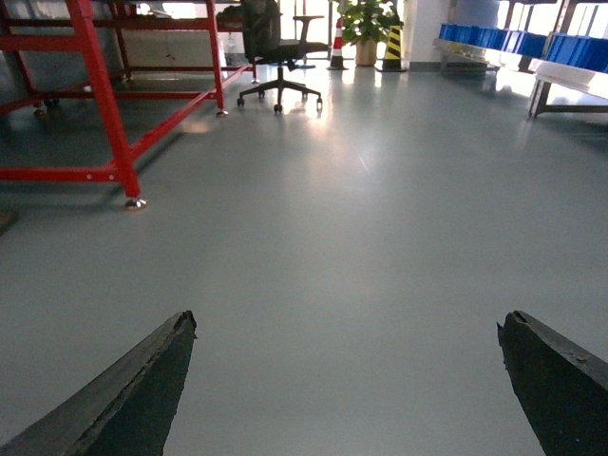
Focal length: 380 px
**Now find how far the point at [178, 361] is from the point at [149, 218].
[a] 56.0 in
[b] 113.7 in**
a

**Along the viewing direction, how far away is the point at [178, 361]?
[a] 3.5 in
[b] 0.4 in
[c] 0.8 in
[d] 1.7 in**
a

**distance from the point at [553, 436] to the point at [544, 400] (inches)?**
0.3 in

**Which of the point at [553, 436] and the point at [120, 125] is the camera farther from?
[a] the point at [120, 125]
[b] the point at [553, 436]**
a

